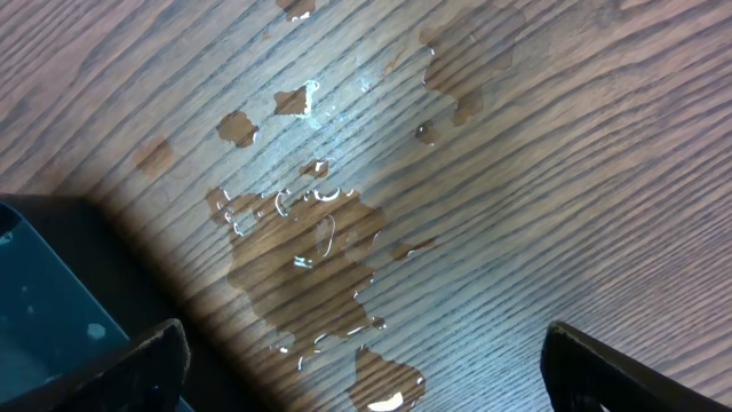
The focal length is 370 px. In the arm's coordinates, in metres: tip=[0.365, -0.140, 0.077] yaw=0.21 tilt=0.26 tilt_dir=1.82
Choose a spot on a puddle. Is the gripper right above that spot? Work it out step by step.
Puddle: pixel (309, 263)
Going straight down, the gripper lands at: (365, 247)
Offset right in the picture ≈ -0.027 m
Offset up in the picture ≈ -0.008 m
Picture right, in the arm's axes = (cos(yaw), sin(yaw)) = (cos(0.21), sin(0.21)) = (0.978, 0.208)
Picture up, in the arm's axes = (-sin(yaw), cos(yaw)) = (-0.208, 0.978)
Move = offset right × picture right + offset up × picture up = -0.027 × (0.978, 0.208) + (-0.008) × (-0.208, 0.978) = (-0.025, -0.013) m
Goal = tip + move = (0.365, -0.140) + (-0.025, -0.013) = (0.340, -0.153) m
Length of the move = √((-0.025)² + (-0.013)²) = 0.028 m
Lined up (within 0.02 m)? 0.028 ≥ 0.02, so no
